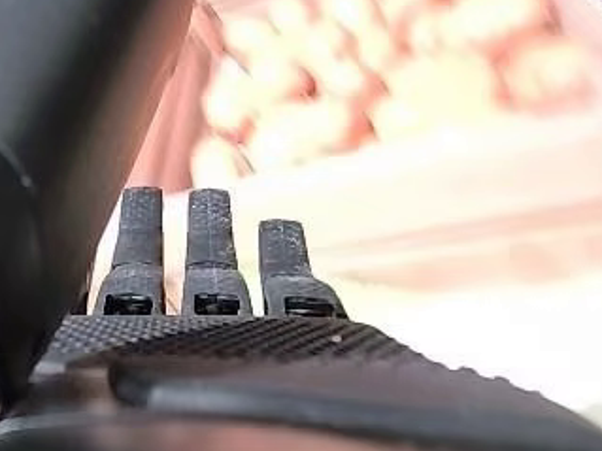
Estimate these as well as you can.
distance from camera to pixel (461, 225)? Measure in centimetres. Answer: 33.1 centimeters
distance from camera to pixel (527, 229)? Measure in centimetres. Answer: 33.2 centimeters
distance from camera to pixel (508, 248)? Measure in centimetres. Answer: 33.6 centimeters
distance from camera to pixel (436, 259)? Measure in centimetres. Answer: 34.3 centimeters
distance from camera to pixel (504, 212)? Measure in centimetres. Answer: 32.5 centimeters
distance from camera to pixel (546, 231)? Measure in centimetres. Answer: 33.2 centimeters
